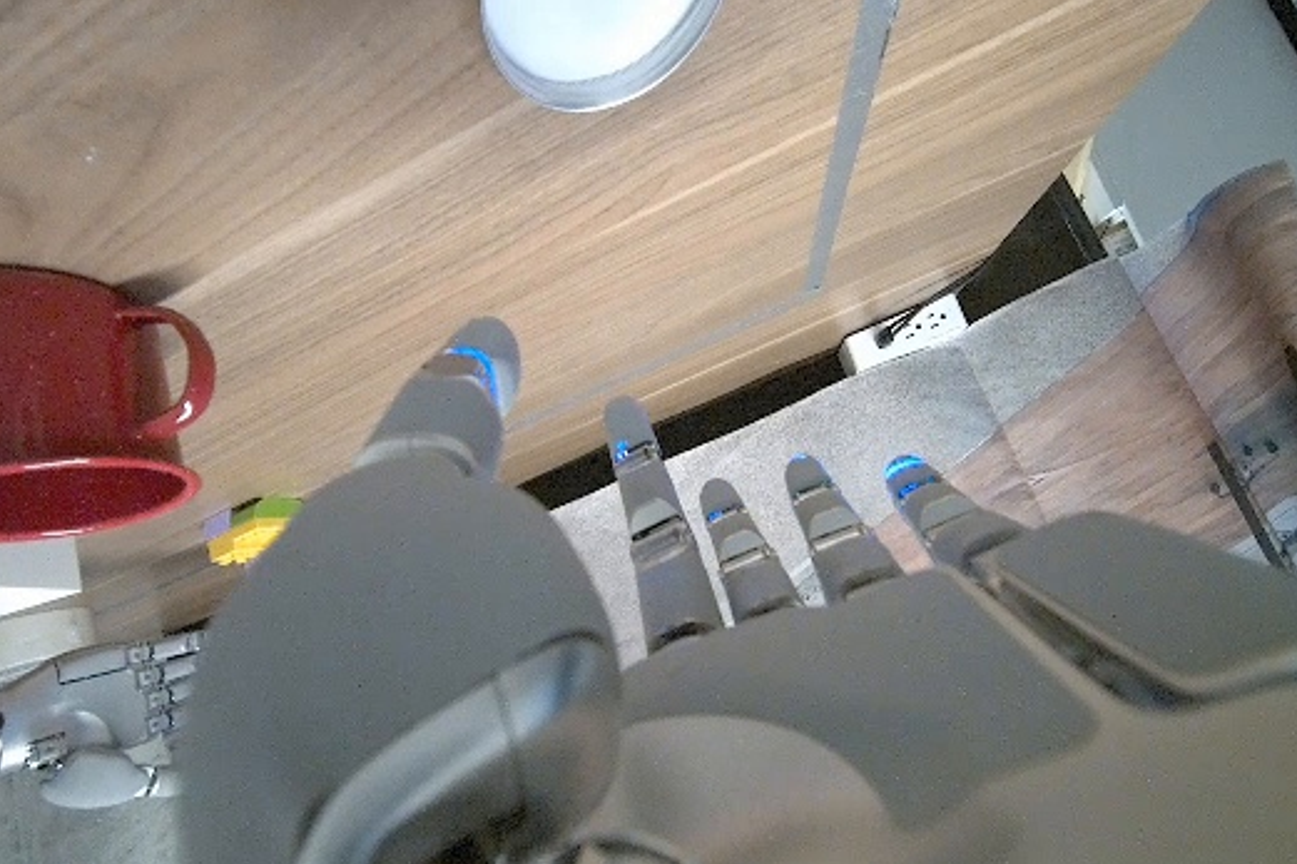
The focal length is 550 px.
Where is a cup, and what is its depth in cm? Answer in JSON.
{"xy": [36, 417], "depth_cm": 19.9}
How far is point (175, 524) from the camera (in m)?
0.52
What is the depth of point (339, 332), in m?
0.33
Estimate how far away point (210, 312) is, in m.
0.27
